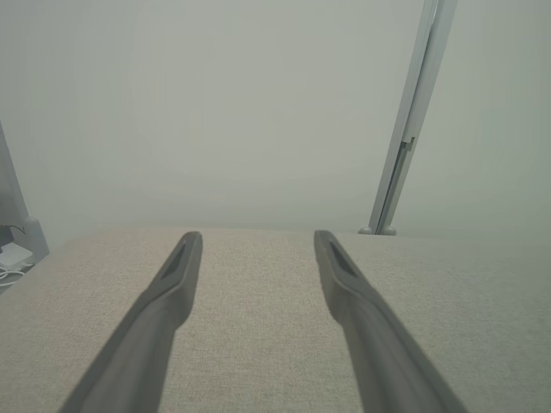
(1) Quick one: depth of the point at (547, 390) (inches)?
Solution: Maybe 9.9 inches.
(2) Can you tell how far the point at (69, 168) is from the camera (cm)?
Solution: Close to 69.3 centimeters.
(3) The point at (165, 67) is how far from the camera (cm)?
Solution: About 62.5 centimeters from the camera.
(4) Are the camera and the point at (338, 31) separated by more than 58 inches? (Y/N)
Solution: N
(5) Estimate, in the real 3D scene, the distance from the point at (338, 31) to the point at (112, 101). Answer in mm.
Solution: About 533 millimeters apart.
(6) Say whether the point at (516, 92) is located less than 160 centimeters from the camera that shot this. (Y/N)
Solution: Y
